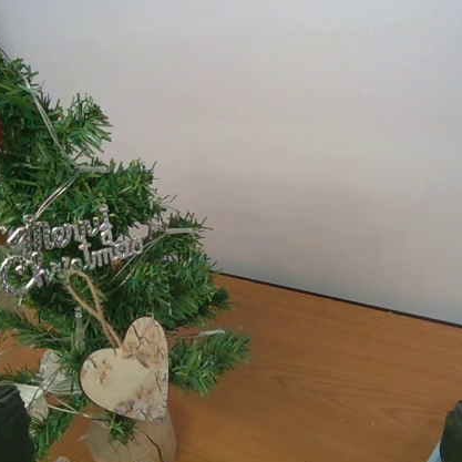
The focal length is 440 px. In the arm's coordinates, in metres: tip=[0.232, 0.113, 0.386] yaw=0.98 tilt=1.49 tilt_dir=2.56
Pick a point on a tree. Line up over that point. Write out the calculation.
Tree: at (48, 152)
Going straight down, the gripper lands: below the image
Gap right in the image ≈ -0.131 m
Gap up in the image ≈ 0.222 m
Image right, in the arm's axes = (cos(yaw), sin(yaw)) = (cos(0.98), sin(0.98)) = (0.557, 0.830)
Image up, in the arm's axes = (-sin(yaw), cos(yaw)) = (-0.830, 0.557)
Move = gap right * image right + gap up * image up = -0.131 * (0.557, 0.830) + 0.222 * (-0.830, 0.557) = (-0.257, 0.015) m
Target = tip + move = (0.232, 0.113) + (-0.257, 0.015) = (-0.025, 0.128) m
Length of the move = sqrt((-0.257)^2 + 0.015^2) = 0.257 m
Already lined up (within 0.02 m)? 0.257 >= 0.02, so no
